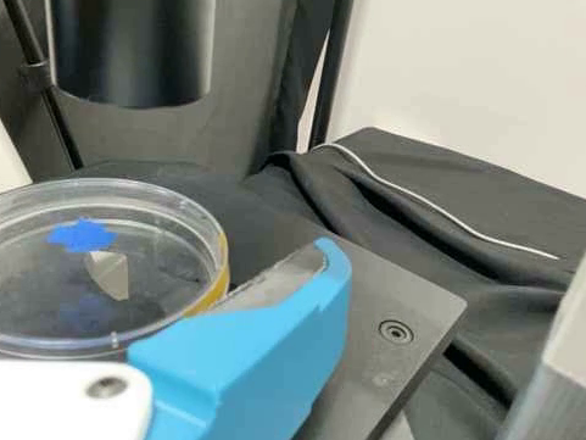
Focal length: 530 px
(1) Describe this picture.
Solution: A clear round dish holding a blue piece and a small pale scrap sits on a dark platform beside a bright blue gripper part, with a black cylinder above and black cloth behind.
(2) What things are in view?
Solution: Clear dish, blue piece, pale scrap, blue gripper part, dark platform, black cylinder, black cloth, white cord
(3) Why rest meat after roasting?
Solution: Resting lets the juices settle so the meat stays moist when it is cut.
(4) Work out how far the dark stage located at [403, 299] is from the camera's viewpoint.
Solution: 21.0 cm.
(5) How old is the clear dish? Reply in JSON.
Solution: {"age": null, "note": "can't tell from the photo"}
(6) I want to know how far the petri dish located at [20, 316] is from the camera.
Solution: 15.3 cm.
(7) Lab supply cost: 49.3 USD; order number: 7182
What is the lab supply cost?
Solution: The lab supply cost is 49.3 USD.
